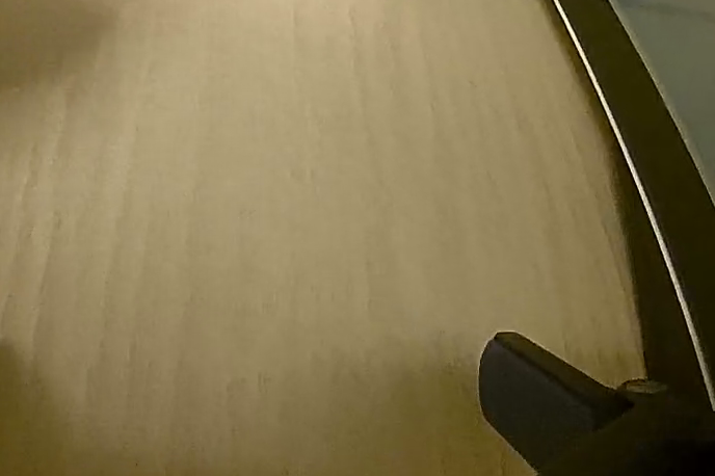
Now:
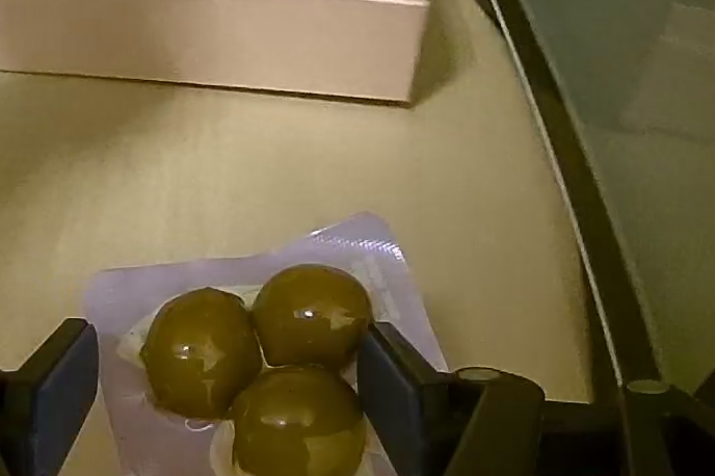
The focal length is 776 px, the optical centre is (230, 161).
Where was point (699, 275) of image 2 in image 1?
out of view
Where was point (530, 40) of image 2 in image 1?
out of view
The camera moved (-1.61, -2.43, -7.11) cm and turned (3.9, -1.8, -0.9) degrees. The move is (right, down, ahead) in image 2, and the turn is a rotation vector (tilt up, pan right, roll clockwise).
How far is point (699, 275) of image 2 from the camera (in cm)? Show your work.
In image 1: out of view, so can't triangulate
Depth by eye ≈ 19.3 cm
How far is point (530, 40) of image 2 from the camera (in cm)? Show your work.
In image 1: out of view, so can't triangulate
Depth by eye ≈ 33.7 cm
